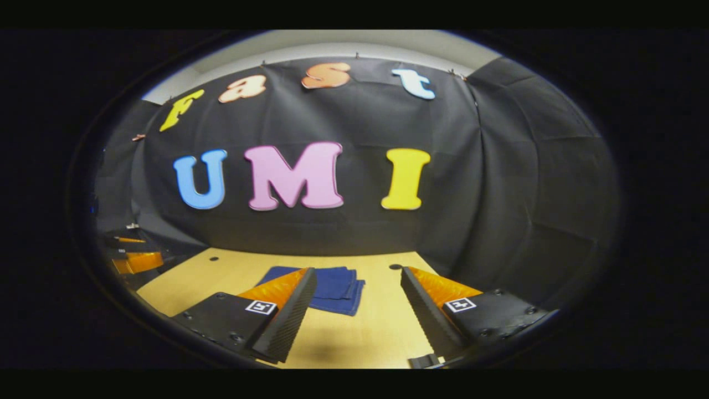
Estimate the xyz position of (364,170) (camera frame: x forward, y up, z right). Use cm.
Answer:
(56.1, 16.5, 3.3)

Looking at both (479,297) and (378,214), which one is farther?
(378,214)

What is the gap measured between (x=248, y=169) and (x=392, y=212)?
587mm

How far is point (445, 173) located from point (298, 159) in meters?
0.548

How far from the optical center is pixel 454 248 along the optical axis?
66.8 cm

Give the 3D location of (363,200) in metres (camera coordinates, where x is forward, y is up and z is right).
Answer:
(0.612, 0.049, 0.031)

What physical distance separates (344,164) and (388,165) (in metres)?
0.154

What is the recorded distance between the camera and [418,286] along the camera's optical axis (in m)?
0.104

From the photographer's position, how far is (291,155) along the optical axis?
0.510m

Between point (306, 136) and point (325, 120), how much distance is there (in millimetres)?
89

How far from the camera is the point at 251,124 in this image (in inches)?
16.64

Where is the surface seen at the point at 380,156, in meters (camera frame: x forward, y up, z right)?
(0.543, 0.219, 0.087)

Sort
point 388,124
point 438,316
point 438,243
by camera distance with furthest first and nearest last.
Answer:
point 438,243 > point 388,124 > point 438,316

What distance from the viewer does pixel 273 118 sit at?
0.431 meters

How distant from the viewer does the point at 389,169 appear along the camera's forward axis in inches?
22.26

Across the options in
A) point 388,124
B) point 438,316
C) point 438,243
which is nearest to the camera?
point 438,316

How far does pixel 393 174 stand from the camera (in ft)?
1.870

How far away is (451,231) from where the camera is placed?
64.6 centimetres

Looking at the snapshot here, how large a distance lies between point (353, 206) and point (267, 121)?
48.8 centimetres

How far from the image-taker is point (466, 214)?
0.610 m

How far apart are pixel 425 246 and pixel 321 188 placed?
540mm

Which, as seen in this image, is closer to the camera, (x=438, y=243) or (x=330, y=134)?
(x=330, y=134)
